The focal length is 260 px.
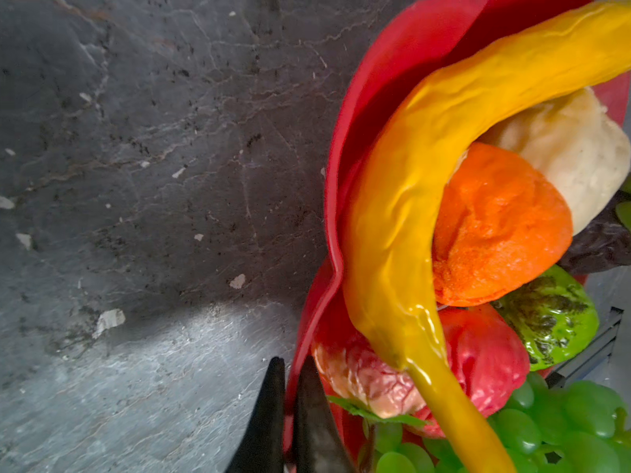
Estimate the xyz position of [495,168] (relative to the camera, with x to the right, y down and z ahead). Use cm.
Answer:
(6.3, -2.3, 9.9)

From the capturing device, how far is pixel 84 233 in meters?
0.089

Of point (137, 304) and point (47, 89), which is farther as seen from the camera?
point (137, 304)

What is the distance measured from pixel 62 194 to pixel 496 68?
141mm

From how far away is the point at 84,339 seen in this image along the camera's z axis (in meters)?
0.096

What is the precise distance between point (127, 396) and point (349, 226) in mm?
117

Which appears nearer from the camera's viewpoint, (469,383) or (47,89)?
(47,89)

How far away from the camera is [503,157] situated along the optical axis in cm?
10.1

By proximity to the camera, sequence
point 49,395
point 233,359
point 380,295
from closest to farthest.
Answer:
point 380,295, point 49,395, point 233,359

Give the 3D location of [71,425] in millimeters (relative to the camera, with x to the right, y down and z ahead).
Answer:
(-98, 70, 100)

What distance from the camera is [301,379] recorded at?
0.253 ft

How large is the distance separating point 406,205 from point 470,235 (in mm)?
42

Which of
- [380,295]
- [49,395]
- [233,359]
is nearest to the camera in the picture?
[380,295]

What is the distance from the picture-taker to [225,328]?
4.96 inches

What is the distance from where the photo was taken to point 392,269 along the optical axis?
71 mm

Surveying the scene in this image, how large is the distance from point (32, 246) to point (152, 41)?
0.079 meters

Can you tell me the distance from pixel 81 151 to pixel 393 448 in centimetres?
17.1

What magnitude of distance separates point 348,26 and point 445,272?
0.114 m

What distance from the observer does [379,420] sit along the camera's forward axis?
0.102m

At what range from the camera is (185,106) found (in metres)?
0.097

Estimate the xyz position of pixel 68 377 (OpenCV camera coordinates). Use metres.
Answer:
(-0.096, 0.051, 0.096)

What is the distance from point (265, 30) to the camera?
0.350 ft

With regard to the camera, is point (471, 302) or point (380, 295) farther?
point (471, 302)
